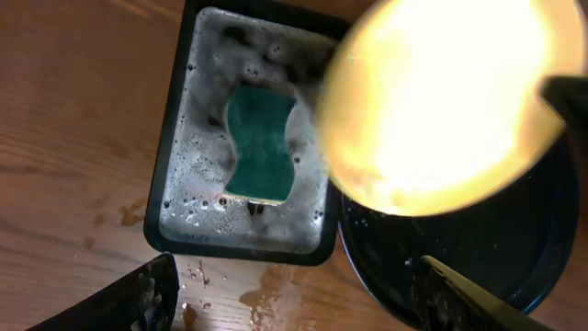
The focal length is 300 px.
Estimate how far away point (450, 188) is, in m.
0.236
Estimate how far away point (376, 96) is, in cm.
21.3
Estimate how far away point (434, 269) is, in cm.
8.4
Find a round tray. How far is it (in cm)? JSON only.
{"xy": [503, 240], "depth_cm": 40.1}
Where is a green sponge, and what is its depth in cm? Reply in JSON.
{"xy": [260, 108], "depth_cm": 31.0}
